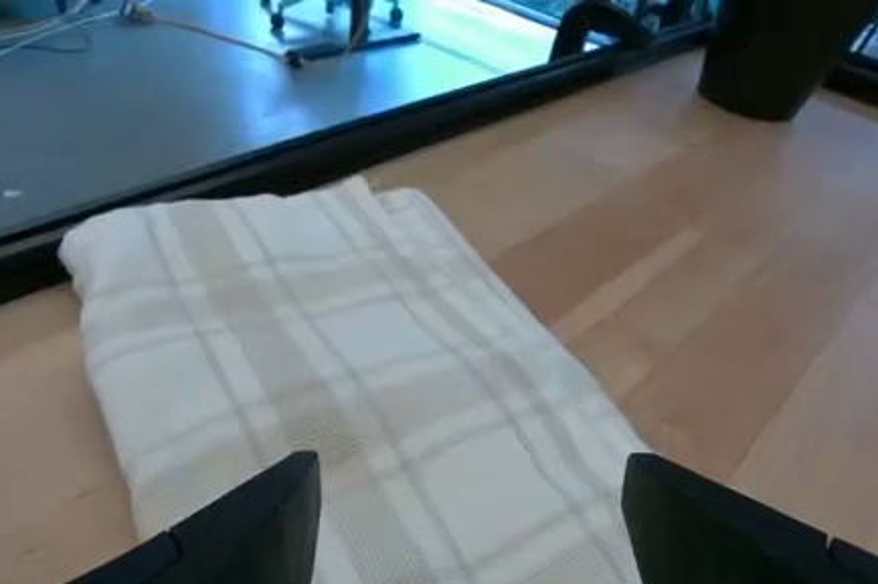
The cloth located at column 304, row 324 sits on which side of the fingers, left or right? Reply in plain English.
The cloth lies to the gripper's left.

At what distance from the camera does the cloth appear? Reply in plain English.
The distance from the camera to the cloth is 25.1 cm.

